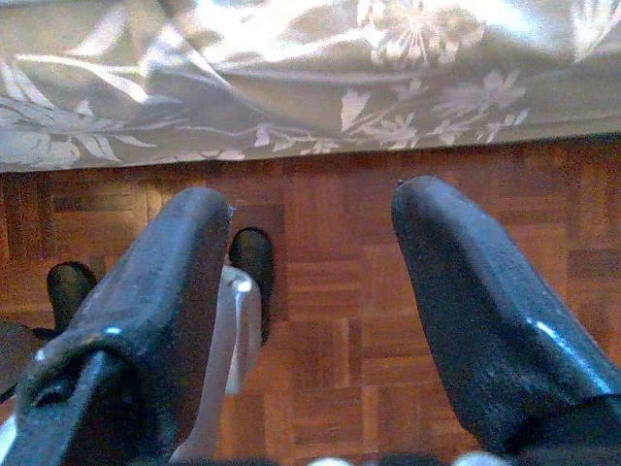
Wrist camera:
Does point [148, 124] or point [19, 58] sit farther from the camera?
Point [148, 124]
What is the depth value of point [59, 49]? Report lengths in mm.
Approx. 245 millimeters
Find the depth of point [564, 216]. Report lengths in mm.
Approx. 713 millimeters
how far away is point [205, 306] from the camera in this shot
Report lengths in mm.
Approx. 76 millimeters
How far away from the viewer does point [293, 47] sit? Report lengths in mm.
Approx. 267 millimeters
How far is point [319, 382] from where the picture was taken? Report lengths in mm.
Approx. 724 millimeters
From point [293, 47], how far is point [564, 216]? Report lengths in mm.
Approx. 663 millimeters
